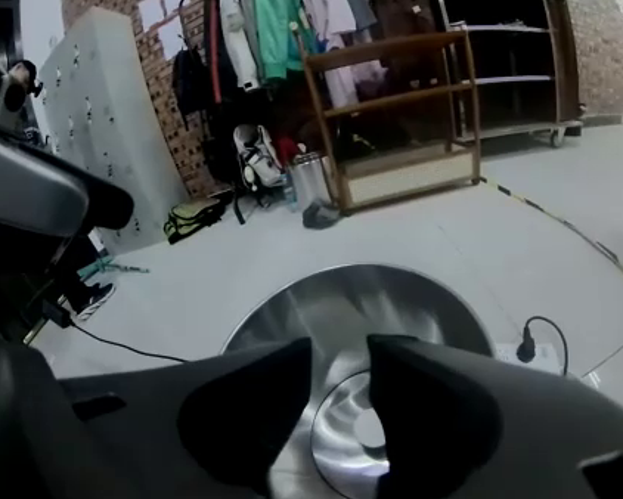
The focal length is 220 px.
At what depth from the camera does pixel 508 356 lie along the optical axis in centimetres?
28.7

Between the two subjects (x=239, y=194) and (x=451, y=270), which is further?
(x=239, y=194)

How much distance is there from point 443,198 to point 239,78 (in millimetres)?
1086

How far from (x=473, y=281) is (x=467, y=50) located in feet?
2.752

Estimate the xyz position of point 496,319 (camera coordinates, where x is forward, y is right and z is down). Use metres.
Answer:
(0.363, 0.374, 0.155)

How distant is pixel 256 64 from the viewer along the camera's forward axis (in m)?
0.843

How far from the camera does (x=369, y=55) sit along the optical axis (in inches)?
26.45

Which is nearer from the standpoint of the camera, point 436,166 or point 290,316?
point 290,316

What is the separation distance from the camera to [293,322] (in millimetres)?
266

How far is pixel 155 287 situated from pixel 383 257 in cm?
105.5

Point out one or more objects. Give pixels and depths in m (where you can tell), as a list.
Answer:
- clothes rack (264, 15)
- bin (356, 303): 0.259 m
- cup (368, 431)

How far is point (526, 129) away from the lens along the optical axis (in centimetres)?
79.0

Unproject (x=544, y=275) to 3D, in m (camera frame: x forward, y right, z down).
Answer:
(0.371, 0.550, 0.077)

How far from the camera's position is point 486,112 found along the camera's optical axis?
3.378ft

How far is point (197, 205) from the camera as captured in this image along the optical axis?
1.474 metres

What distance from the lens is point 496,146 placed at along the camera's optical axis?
3.580 feet

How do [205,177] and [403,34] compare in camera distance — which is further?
[205,177]

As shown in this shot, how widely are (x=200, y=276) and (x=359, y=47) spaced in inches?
42.83
